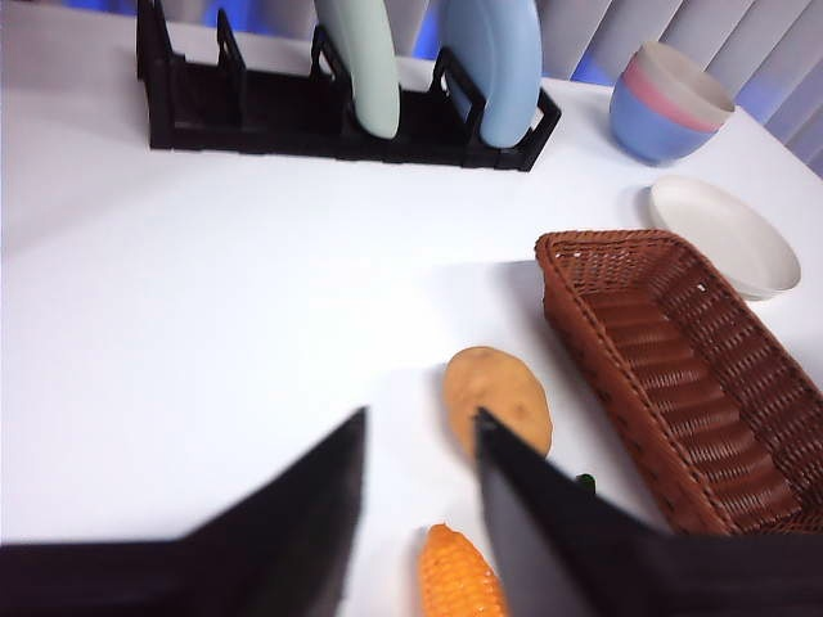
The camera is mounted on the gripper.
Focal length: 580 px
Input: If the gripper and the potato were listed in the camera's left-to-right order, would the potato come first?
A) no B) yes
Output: A) no
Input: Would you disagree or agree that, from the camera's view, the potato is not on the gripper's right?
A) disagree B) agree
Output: A) disagree
